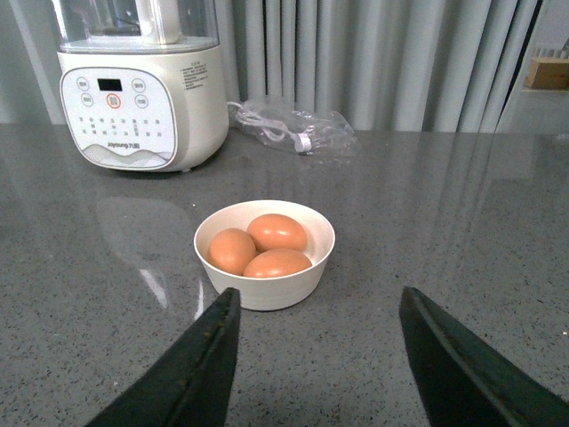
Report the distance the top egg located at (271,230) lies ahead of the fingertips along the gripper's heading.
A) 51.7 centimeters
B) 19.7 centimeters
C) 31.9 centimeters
B)
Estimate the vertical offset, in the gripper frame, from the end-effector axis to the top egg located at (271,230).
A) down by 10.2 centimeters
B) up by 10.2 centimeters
A)
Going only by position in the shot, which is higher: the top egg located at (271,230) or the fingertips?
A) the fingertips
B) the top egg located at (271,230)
B)
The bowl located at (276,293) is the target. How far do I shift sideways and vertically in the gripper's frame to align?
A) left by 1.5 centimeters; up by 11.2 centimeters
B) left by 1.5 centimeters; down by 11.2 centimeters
B)
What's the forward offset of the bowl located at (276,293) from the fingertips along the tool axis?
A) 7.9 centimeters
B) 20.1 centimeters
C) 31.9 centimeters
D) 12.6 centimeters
D)
